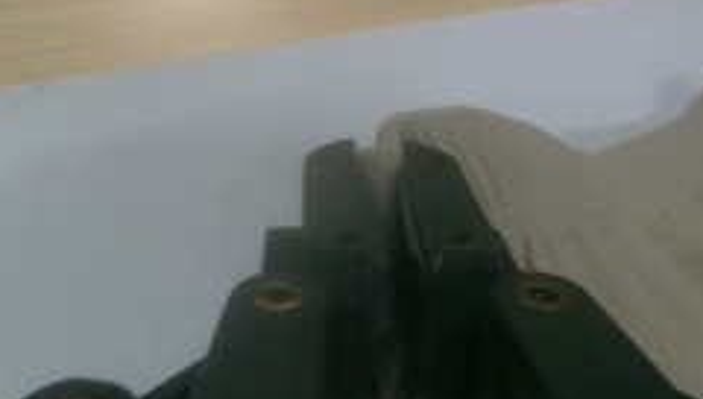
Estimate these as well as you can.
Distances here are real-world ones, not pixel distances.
- How much is the distance from the spot at pixel (165, 356) to the spot at pixel (177, 118)? No need to be exact. Say it as you would aloud.
- eight centimetres
- what is distance of the spot at pixel (352, 394) to the camera
No need to be exact. Say it as you would aloud.
- eight centimetres
- I'm checking: the spot at pixel (165, 356) further than 10 centimetres from the camera?
- yep
- Check which of the spot at pixel (519, 71) and the spot at pixel (142, 177) is farther from the camera.
- the spot at pixel (519, 71)
